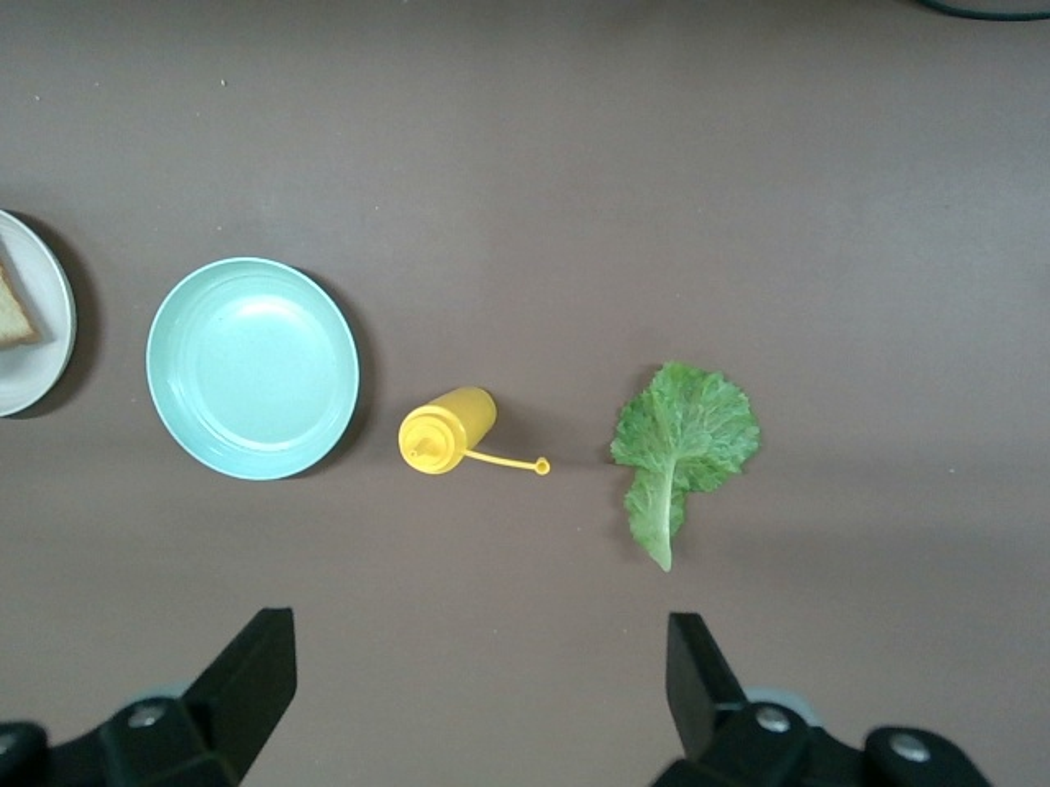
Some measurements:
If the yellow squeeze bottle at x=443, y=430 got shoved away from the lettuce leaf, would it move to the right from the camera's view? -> no
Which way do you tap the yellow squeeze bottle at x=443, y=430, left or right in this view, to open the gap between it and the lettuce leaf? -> left
